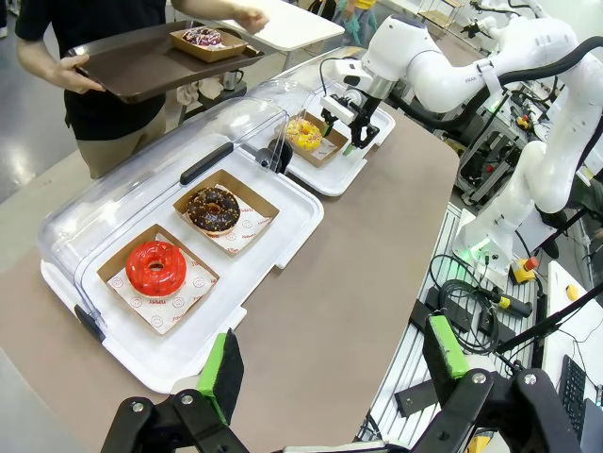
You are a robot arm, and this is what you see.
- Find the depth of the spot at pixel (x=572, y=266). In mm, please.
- 2613 mm
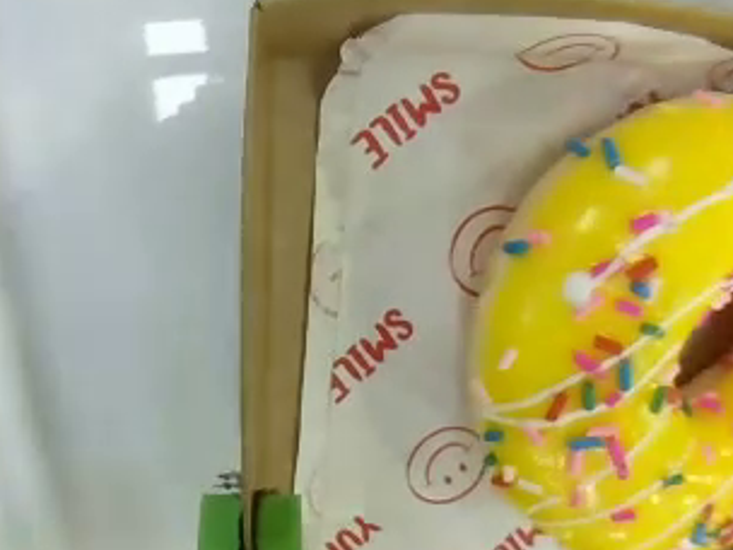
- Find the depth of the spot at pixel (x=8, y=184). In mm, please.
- 149 mm
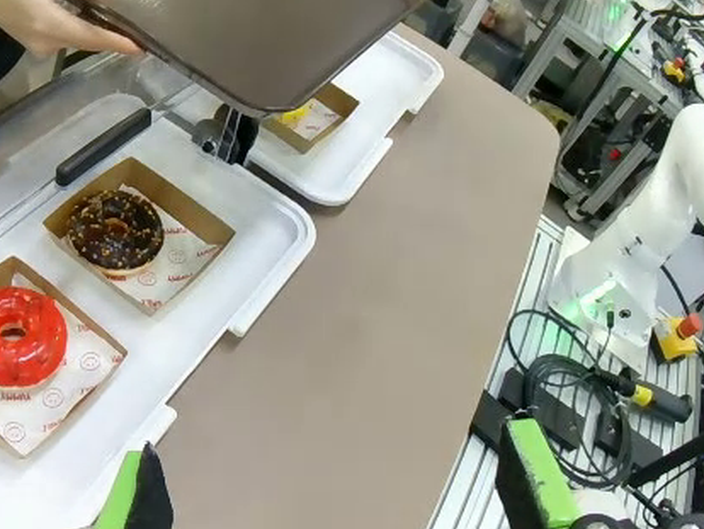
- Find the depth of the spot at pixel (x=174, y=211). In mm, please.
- 609 mm
